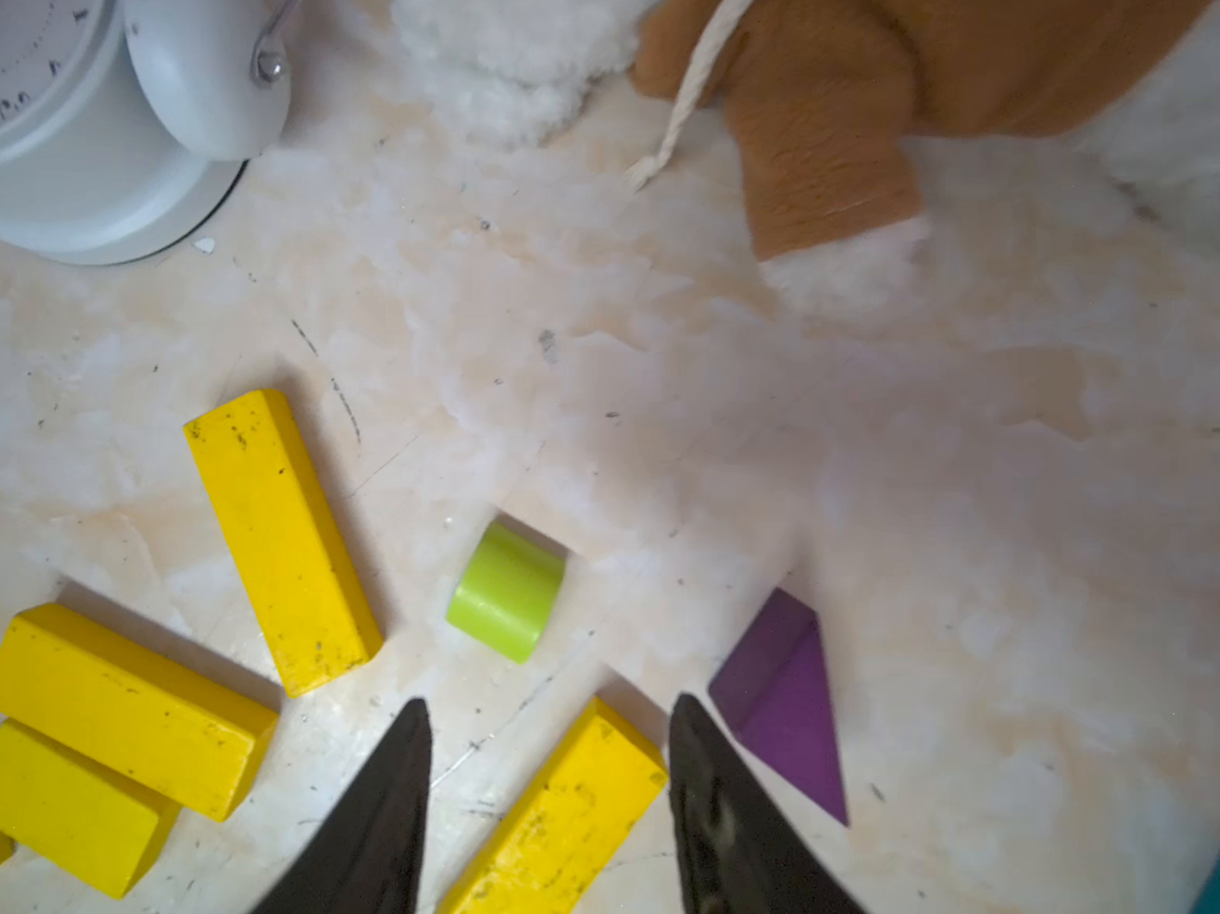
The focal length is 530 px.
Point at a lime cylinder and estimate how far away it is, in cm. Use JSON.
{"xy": [513, 580], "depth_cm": 17.0}
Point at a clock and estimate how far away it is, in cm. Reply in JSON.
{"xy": [80, 105], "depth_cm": 14.3}
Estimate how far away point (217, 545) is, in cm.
18.7
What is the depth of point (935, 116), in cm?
14.7
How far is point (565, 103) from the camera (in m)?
0.178
